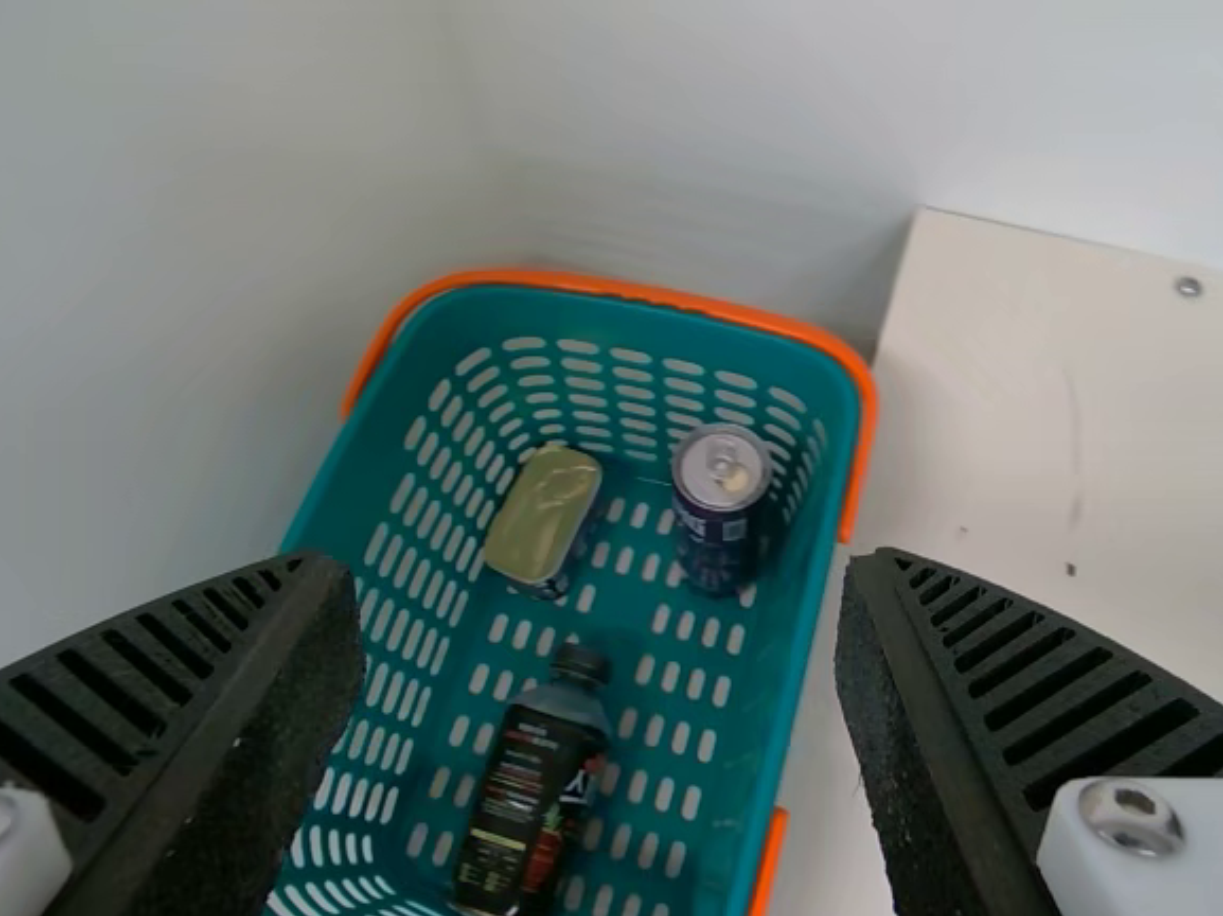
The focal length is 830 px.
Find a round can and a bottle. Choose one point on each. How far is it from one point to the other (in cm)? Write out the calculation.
Round can: at (723, 465), depth ≈ 45.9 cm
Bottle: at (535, 794), depth ≈ 47.3 cm
Difference in the image plane ≈ 21.6 cm
Depth difference = 47.3 - 45.9 = 1.4 cm
Distance = sqrt(difference in the image plane^2 + depth difference^2) = sqrt(21.6^2 + 1.4^2) = 21.6 cm
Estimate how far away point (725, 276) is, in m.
0.660
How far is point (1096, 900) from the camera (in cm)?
6.1
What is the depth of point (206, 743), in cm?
8.0
